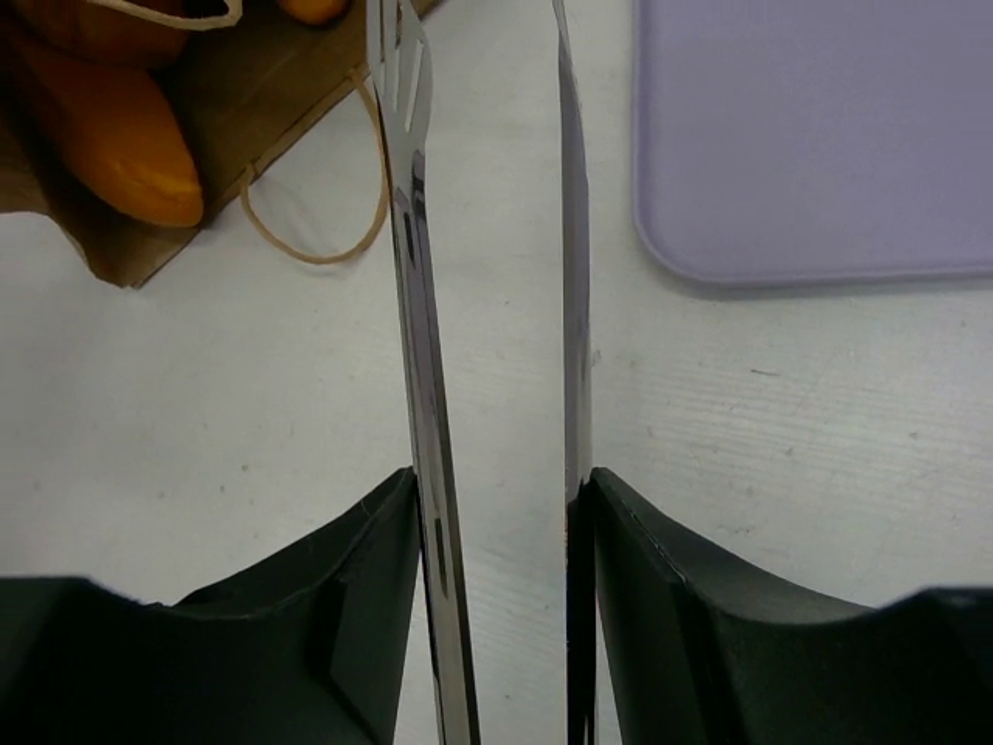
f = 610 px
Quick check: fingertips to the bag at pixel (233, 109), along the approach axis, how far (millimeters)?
237 mm.
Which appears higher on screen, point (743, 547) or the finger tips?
The finger tips.
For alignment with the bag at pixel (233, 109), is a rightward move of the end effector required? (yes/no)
No.
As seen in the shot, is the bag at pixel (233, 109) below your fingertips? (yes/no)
No.
